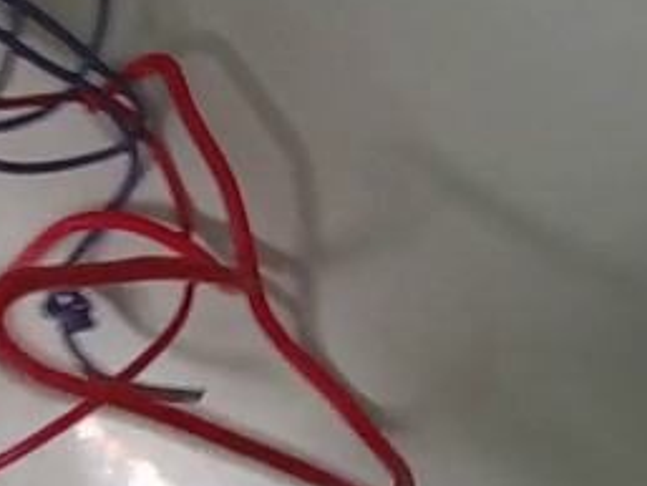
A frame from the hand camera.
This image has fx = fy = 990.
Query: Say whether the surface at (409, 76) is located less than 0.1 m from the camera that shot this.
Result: no
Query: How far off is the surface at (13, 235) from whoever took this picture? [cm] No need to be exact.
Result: about 17 cm
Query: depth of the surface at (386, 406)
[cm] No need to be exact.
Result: about 14 cm
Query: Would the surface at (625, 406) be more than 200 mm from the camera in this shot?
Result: no
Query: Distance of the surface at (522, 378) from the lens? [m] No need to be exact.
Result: about 0.14 m
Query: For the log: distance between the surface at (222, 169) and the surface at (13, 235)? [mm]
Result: about 41 mm
